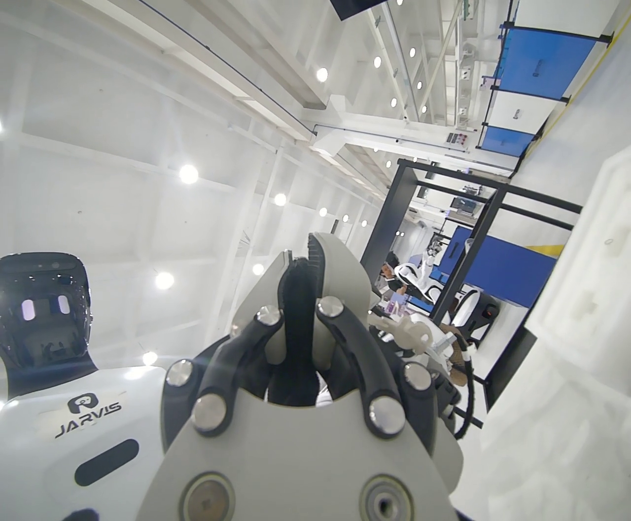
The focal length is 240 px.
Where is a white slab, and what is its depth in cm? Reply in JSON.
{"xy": [520, 113], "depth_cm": 298.4}
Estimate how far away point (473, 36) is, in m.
3.937
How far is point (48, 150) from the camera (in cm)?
197.3
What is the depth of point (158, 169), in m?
2.688
